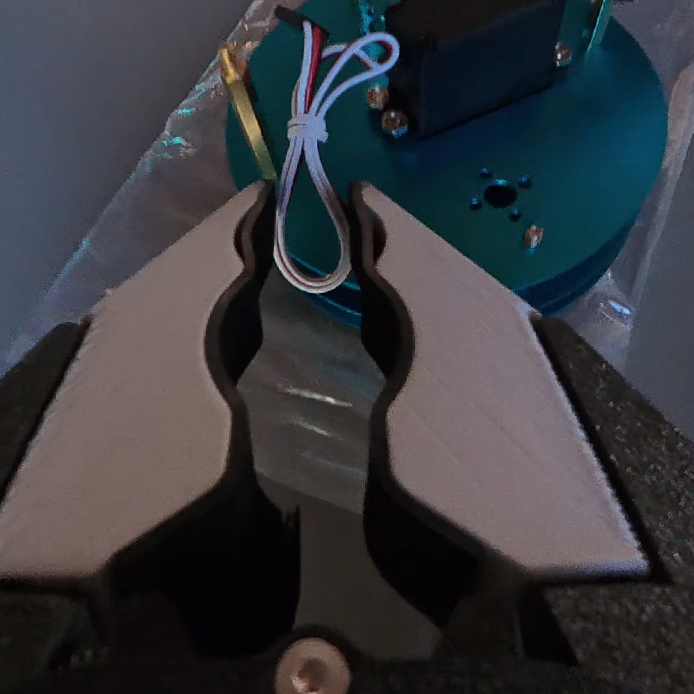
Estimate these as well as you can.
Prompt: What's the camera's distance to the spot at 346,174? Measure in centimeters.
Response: About 17.3 centimeters.

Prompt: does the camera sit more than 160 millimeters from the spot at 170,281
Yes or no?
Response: No.

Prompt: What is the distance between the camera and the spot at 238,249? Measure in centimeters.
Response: That's 10.8 centimeters.

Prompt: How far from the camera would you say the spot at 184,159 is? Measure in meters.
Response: 0.231 meters or so.

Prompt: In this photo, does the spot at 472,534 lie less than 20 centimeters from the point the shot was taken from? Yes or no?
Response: Yes.

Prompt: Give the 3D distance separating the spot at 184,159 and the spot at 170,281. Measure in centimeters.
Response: Around 14.6 centimeters, point to point.

